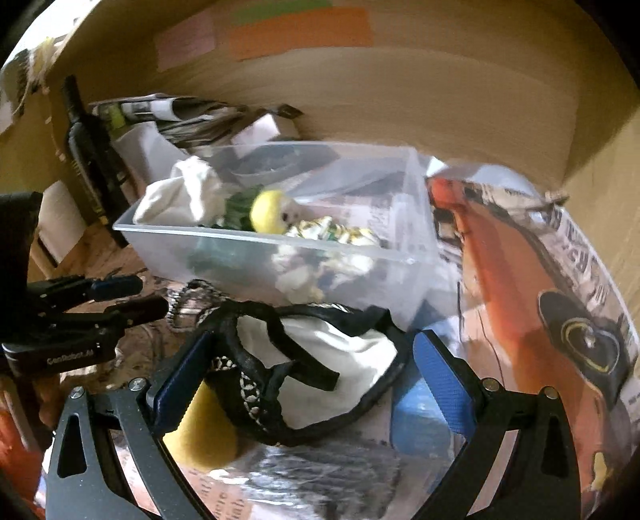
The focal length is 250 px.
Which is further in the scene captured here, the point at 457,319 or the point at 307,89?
the point at 307,89

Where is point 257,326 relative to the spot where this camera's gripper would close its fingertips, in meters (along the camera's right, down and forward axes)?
(-0.032, -0.003, 0.001)

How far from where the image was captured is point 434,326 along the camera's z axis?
165 millimetres

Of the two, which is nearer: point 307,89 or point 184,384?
point 184,384

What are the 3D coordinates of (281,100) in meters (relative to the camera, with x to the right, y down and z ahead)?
(-0.048, -0.245, 0.307)

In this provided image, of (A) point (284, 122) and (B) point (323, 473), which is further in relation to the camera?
(A) point (284, 122)

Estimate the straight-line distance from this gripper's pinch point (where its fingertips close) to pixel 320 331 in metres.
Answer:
0.029

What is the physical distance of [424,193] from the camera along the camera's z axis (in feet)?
0.501

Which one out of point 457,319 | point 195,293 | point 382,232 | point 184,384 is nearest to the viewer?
point 184,384

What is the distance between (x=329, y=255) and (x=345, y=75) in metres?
0.281

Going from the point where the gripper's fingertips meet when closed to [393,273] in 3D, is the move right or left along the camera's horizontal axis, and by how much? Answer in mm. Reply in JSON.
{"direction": "right", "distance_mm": 41}

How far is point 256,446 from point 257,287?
110mm

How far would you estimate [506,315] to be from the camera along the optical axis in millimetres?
158

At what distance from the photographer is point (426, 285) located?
0.125 meters

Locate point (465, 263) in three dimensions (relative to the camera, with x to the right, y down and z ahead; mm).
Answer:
(145, -1, 204)

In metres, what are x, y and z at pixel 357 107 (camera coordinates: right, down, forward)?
(0.059, -0.216, 0.287)

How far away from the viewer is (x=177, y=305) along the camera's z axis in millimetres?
197

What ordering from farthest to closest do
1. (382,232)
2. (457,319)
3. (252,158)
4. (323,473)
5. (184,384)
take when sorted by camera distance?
1. (252,158)
2. (382,232)
3. (457,319)
4. (323,473)
5. (184,384)

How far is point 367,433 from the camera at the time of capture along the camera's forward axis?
0.116 m

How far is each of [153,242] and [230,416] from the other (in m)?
0.146

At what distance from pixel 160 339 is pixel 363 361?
164 mm

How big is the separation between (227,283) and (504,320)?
22.9 cm

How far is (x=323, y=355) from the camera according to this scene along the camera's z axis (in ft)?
0.489

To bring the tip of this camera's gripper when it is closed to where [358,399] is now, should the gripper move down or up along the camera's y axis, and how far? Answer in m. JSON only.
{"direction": "down", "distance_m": 0.043}

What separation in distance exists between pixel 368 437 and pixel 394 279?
0.093 meters

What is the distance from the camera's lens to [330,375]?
13.2 centimetres

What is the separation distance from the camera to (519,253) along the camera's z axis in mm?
203
